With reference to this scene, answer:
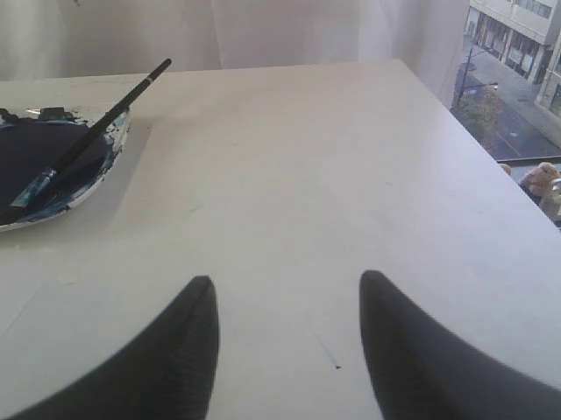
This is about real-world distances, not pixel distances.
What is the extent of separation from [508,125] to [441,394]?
237.5 cm

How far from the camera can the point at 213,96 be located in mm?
624

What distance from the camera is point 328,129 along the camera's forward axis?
53.3cm

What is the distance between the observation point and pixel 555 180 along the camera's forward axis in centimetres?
146.0

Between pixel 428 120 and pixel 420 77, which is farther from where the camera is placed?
pixel 420 77

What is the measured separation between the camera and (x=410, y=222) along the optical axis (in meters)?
0.384

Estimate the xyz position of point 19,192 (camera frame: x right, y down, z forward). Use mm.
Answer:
(-247, 2, 415)

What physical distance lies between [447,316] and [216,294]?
0.804 ft

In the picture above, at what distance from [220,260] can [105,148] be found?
0.211 metres

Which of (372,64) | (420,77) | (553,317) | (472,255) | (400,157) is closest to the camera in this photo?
(553,317)

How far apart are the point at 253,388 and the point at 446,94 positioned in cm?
71.9

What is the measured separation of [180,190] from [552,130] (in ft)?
7.233

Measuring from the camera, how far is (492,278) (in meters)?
0.329

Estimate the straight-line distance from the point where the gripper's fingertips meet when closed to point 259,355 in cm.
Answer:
17.5

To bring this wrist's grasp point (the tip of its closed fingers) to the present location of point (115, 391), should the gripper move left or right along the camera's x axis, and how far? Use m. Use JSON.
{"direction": "left", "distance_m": 0.027}

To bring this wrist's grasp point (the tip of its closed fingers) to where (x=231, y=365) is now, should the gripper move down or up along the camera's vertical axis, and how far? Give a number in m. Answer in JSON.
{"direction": "down", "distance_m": 0.076}

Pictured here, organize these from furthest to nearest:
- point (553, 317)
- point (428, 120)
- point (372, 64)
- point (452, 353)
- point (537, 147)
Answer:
1. point (537, 147)
2. point (372, 64)
3. point (428, 120)
4. point (553, 317)
5. point (452, 353)

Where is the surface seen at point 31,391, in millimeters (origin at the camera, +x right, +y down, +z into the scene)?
(-150, 121, 263)

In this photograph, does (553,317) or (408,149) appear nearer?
(553,317)

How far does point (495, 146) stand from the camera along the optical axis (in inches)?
79.48

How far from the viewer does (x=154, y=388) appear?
70mm

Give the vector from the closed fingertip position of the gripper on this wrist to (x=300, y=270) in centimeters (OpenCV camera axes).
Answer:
(1.5, 2.9, 21.9)

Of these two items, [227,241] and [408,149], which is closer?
[227,241]

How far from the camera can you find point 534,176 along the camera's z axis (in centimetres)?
150.9

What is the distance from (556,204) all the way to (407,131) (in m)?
0.819

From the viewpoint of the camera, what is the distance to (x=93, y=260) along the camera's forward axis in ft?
1.161

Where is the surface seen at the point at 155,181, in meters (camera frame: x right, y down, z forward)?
(-0.128, -0.010, 0.447)
